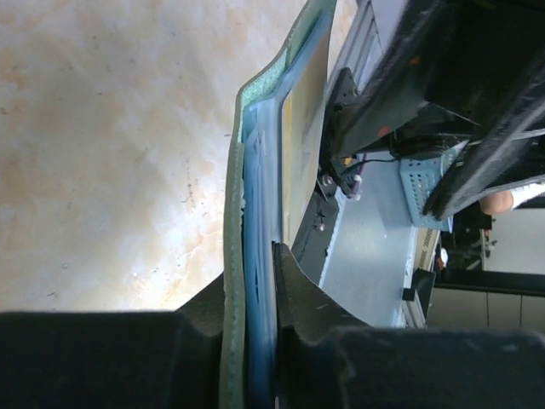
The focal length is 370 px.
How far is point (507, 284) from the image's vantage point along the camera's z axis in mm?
3791

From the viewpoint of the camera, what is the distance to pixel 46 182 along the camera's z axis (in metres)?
0.165

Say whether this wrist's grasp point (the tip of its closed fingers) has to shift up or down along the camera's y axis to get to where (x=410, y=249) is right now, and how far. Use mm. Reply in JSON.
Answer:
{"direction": "down", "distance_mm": 86}

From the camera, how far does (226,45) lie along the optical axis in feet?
0.931

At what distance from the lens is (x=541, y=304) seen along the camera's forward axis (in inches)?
145.15

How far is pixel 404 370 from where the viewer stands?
0.033 metres

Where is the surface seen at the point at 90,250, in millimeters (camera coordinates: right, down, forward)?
(-92, 23, 183)

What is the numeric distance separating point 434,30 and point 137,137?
0.520ft

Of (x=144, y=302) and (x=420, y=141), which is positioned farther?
(x=420, y=141)

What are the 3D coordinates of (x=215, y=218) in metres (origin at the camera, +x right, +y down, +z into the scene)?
(-0.042, 0.010, 0.270)

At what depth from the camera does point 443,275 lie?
407.5 centimetres

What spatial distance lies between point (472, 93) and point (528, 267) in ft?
17.647

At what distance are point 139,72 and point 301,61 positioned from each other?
0.130 metres

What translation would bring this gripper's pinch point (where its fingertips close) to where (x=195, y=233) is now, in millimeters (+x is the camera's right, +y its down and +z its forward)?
(-49, 1, 102)

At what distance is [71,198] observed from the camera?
6.90 inches

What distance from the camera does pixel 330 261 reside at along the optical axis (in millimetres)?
449

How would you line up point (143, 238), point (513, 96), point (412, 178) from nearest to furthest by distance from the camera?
point (513, 96) → point (143, 238) → point (412, 178)

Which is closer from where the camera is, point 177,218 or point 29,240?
point 29,240

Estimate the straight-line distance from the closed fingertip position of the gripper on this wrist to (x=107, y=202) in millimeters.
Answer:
96

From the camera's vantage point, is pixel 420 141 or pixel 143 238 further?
pixel 420 141

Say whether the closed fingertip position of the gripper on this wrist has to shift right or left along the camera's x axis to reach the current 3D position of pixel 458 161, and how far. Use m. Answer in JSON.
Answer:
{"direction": "right", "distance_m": 0.062}

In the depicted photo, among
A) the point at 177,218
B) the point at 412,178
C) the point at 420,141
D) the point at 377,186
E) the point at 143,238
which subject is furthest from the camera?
the point at 412,178

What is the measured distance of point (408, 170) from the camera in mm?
773

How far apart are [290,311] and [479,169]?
76 mm

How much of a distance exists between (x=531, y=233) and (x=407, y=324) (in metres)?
5.011

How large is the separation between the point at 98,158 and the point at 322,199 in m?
0.277

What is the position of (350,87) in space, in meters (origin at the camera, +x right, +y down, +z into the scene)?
(0.107, -0.161, 0.506)
